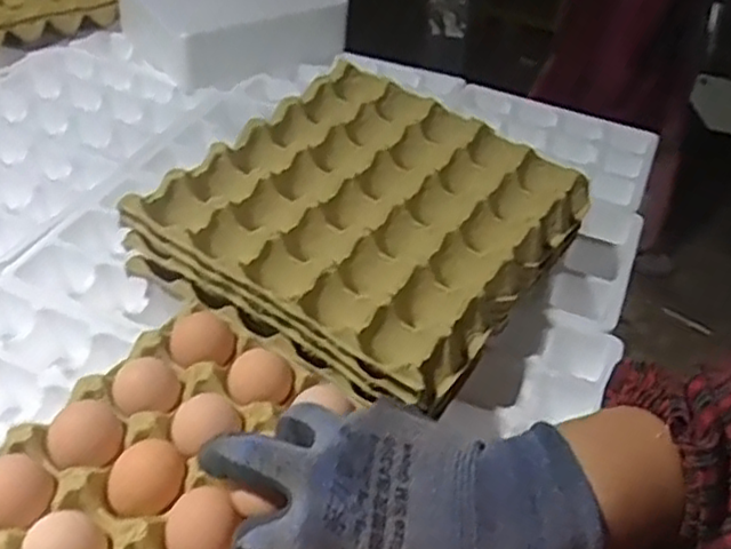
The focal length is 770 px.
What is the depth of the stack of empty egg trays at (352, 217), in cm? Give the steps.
Edges: (126, 195), (462, 383)
Actual span ≈ 32.6 cm
Apparent span = √((462 - 126)² + (383 - 195)²) = 385 px
Distance from the camera = focal length · actual span / apparent span = 770 · 32.6 / 385 = 65.2 cm
